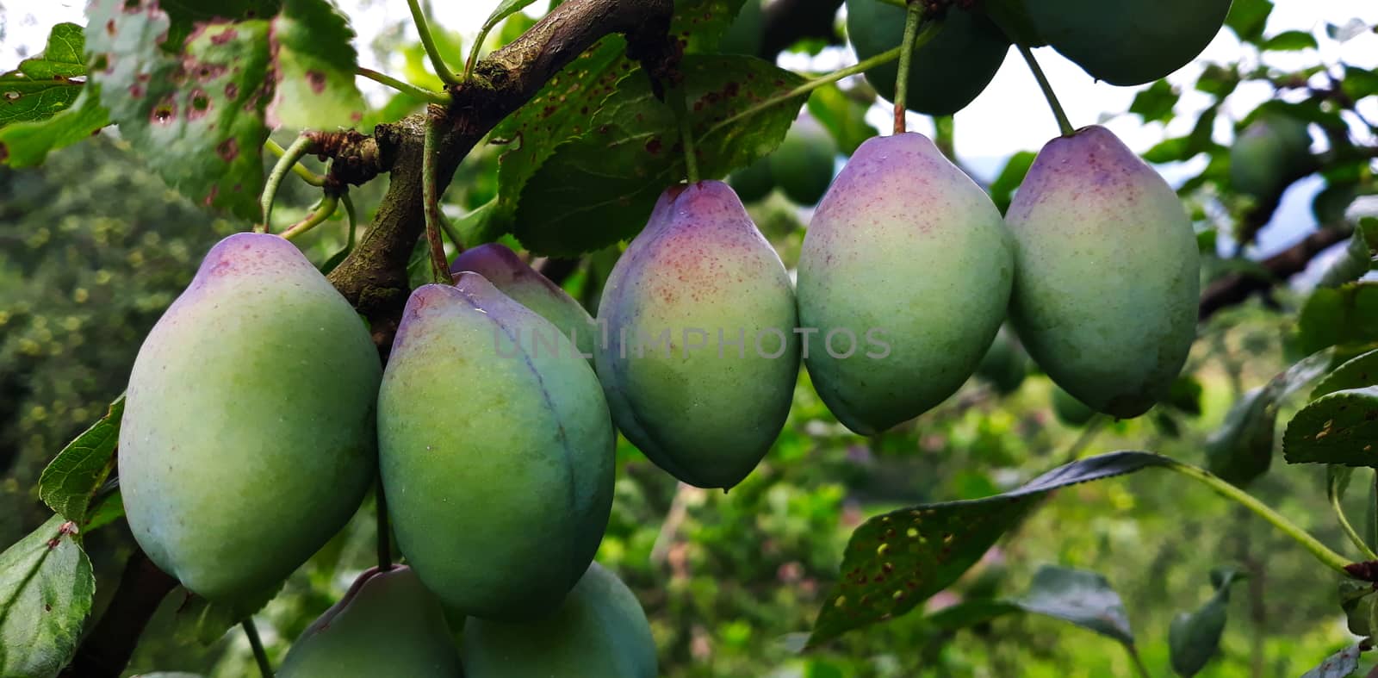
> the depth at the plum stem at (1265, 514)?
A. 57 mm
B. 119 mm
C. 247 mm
C. 247 mm
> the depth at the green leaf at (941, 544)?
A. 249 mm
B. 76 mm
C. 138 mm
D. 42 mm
A. 249 mm
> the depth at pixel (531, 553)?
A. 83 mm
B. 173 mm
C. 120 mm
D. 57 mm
B. 173 mm
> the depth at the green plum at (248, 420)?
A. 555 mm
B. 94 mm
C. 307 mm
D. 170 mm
D. 170 mm
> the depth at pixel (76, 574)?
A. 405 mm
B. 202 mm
B. 202 mm
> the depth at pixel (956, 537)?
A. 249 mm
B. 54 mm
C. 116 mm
A. 249 mm
